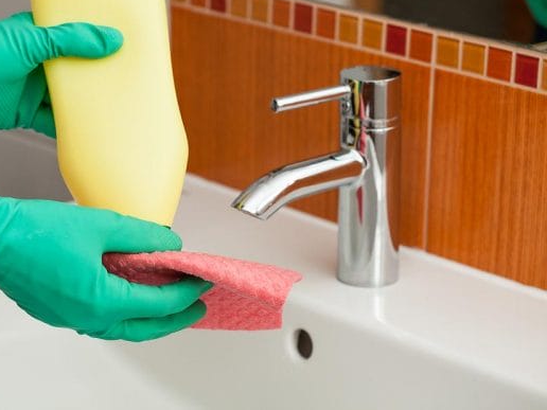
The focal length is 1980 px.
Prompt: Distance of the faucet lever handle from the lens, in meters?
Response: 1.47 m

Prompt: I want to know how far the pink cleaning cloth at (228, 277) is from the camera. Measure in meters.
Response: 1.29 m

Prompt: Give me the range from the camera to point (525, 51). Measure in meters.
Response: 1.47 m

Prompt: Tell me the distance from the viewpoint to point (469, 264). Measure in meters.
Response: 1.56 m

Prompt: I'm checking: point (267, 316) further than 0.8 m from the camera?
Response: Yes

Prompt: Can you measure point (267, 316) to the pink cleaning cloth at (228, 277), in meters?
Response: 0.06 m

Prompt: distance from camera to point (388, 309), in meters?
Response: 1.50 m

